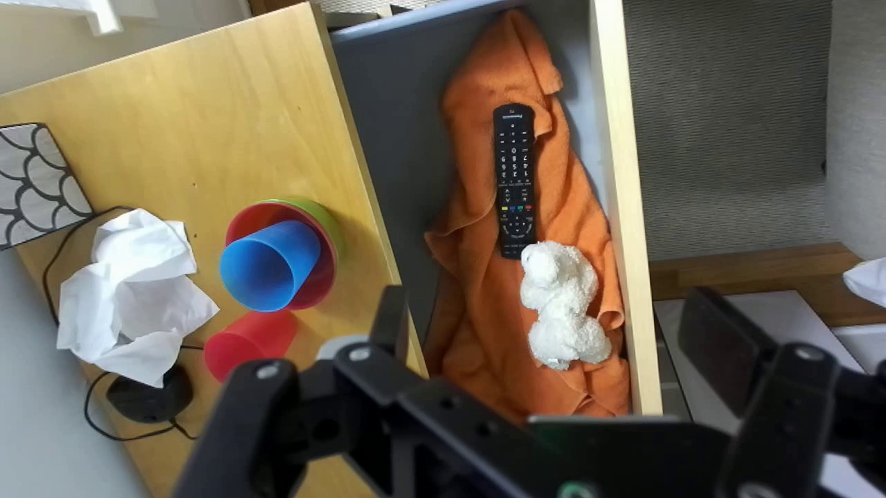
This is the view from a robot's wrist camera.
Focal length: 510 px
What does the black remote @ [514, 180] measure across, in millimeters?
51 millimeters
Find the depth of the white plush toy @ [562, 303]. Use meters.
0.660 meters
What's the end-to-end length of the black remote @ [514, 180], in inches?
8.3 inches
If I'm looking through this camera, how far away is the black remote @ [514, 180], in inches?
26.7 inches
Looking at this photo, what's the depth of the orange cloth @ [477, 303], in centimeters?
76.0 centimeters
